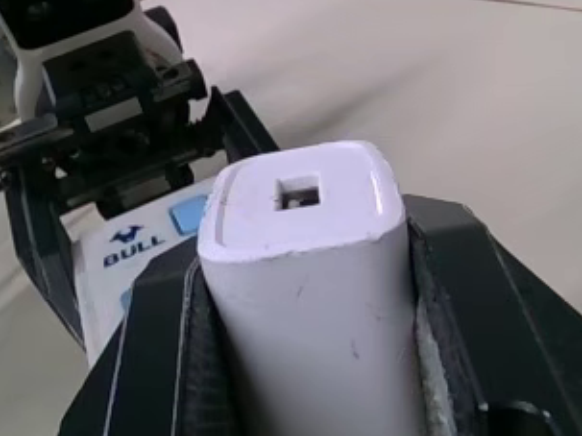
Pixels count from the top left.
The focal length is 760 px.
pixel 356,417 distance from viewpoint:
0.080 metres
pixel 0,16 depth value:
0.210 metres
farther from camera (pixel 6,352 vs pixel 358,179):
Pixel 6,352
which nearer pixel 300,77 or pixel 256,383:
Pixel 256,383
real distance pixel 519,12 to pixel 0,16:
0.247 metres
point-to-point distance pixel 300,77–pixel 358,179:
0.305 metres
